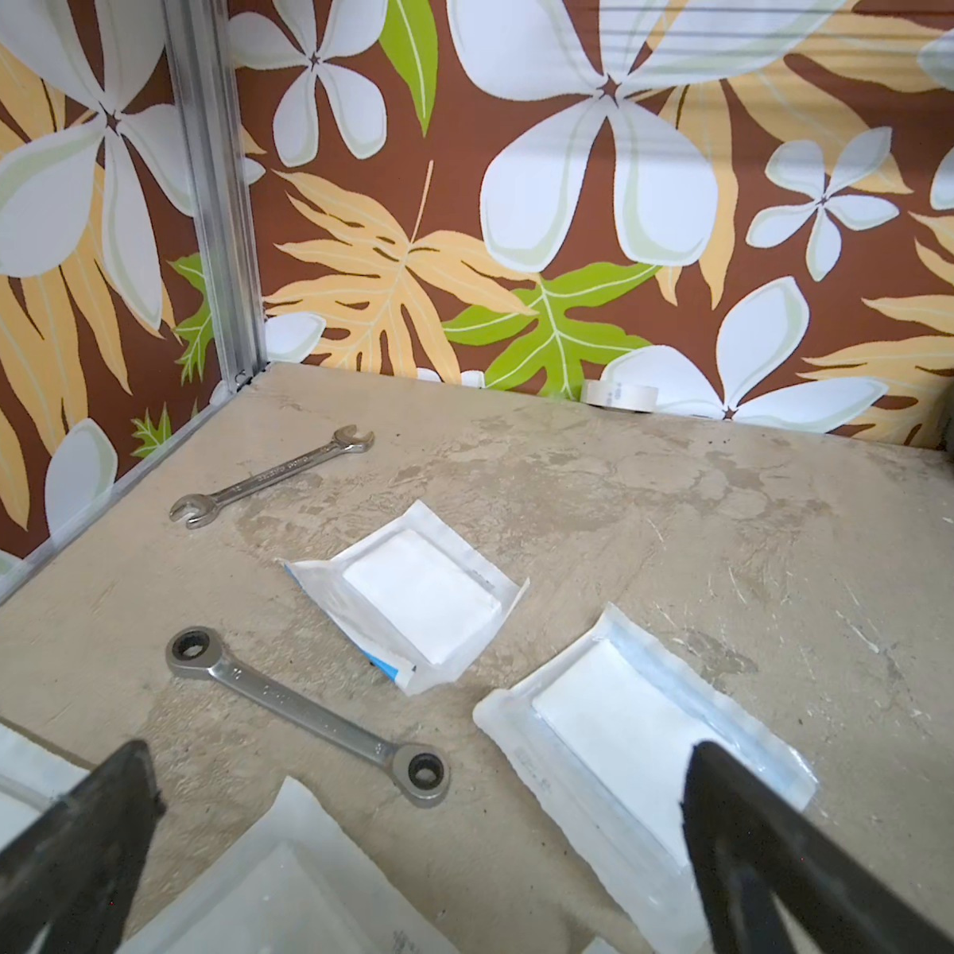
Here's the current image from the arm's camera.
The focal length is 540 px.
The side of the gripper that the open-end wrench at <270, 475> is on is the left.
The side-to-side move that centers the gripper on the ratchet wrench at <306, 713> is 48 mm to the left.
Looking down the gripper's axis, the fingertips are behind the open-end wrench at <270, 475> by 259 mm.
Only counting the approach direction, the ratchet wrench at <306, 713> is forward of the fingertip plane by 97 mm.
